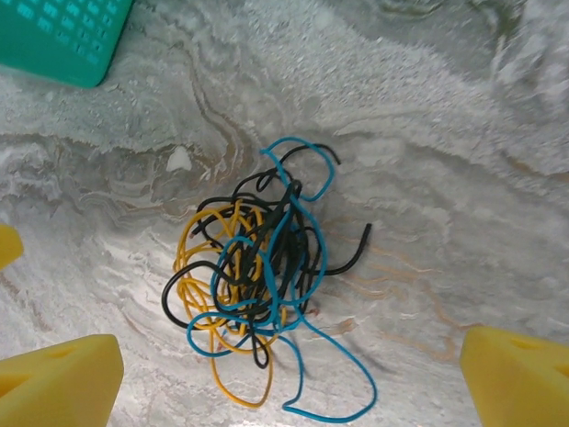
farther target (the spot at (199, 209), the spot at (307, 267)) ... spot at (199, 209)
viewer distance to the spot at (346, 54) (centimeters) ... 20
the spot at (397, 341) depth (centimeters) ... 16
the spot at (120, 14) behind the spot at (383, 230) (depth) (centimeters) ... 11
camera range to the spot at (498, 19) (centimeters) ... 17
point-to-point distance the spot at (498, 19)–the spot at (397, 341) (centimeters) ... 16
